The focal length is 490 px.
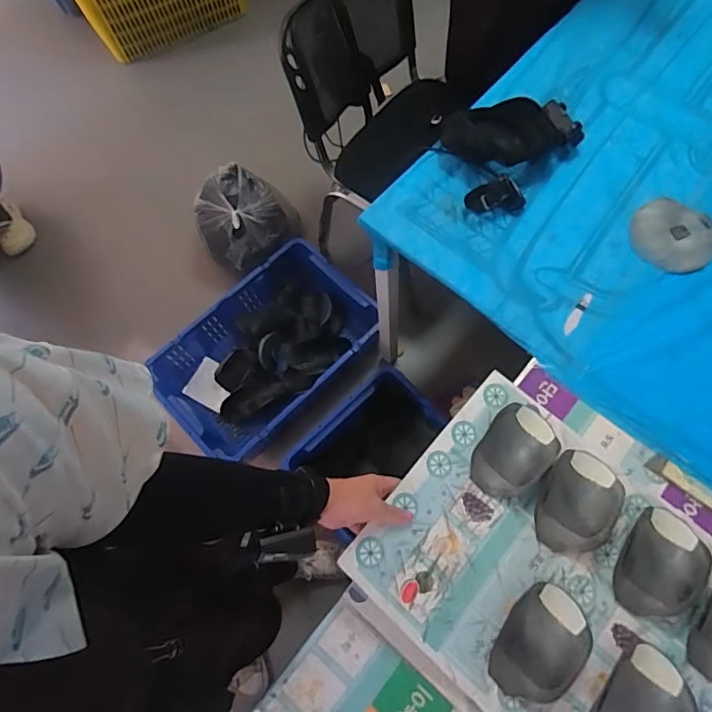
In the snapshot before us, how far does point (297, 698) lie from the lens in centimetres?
68.7

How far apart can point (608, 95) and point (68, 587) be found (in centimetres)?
126.0

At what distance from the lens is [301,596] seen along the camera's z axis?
142.8cm

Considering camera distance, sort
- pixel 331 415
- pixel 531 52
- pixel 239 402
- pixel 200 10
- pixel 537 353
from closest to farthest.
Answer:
1. pixel 537 353
2. pixel 531 52
3. pixel 331 415
4. pixel 239 402
5. pixel 200 10

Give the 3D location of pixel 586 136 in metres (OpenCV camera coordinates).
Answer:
(0.472, -0.450, 0.987)

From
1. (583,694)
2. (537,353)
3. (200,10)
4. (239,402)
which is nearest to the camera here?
(583,694)

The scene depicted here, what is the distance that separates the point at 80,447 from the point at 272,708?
55.8 centimetres

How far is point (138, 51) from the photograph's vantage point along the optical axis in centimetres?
230.4

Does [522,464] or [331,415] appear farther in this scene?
[331,415]

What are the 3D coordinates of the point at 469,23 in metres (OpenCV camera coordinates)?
(0.317, -0.931, 1.359)

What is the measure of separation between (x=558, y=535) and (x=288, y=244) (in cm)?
126.4

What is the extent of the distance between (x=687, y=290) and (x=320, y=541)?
113.6cm

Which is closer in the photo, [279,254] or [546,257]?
[546,257]

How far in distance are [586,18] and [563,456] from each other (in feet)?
3.465

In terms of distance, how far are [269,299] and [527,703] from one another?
4.746 feet

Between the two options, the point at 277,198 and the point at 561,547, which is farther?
the point at 277,198

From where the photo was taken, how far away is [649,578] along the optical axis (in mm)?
689

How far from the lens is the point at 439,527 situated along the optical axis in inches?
28.41

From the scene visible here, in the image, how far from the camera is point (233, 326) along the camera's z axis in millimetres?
1747

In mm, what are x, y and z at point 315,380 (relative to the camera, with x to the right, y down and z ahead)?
(-124, 77, 1542)

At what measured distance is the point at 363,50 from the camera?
139.1cm

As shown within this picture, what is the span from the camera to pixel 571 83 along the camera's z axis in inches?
42.21

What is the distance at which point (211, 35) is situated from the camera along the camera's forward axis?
2.316 metres
